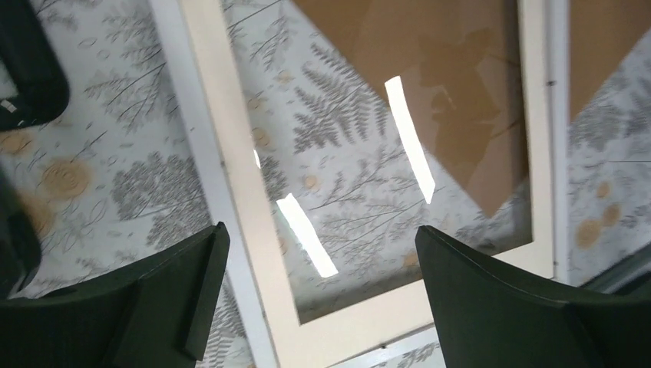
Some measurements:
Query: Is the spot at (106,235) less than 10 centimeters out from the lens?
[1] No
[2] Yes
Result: 1
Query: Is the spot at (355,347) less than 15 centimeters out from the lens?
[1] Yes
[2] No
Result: 2
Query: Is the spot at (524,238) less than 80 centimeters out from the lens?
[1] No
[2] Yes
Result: 2
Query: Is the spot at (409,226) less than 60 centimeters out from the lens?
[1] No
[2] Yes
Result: 2
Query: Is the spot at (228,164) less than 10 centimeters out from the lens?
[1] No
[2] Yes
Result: 1
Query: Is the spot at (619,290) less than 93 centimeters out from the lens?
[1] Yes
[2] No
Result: 1
